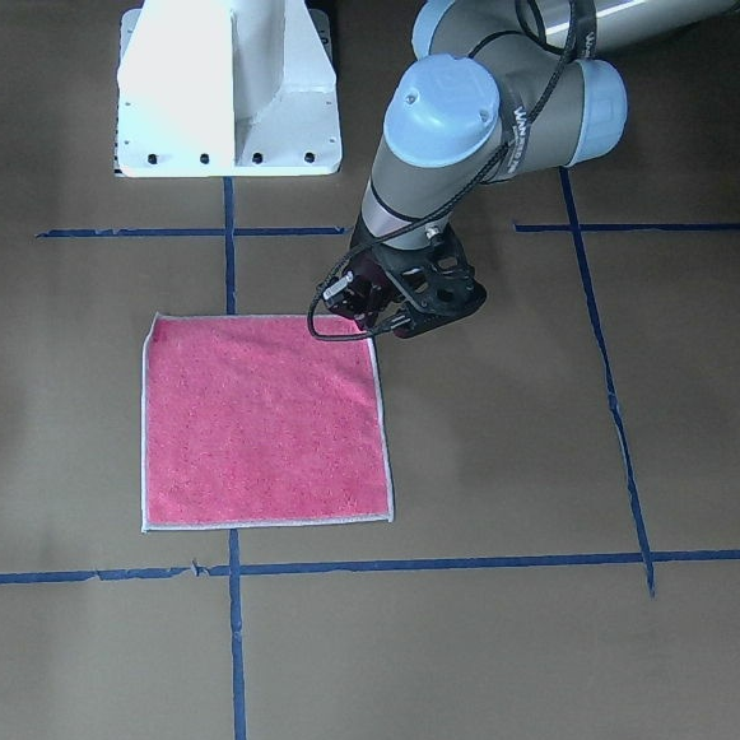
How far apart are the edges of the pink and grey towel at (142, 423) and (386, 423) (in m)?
0.249
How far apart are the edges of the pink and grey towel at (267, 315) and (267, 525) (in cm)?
23.7
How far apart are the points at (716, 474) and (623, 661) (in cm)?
22.6
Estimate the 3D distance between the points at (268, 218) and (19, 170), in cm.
29.4
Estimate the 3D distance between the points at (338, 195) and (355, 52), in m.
0.236
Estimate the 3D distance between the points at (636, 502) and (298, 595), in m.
0.354
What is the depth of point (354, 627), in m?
0.818
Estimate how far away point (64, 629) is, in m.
0.806
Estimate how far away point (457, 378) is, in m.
0.932
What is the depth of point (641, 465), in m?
0.899
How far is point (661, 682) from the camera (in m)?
0.810
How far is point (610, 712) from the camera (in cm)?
79.4
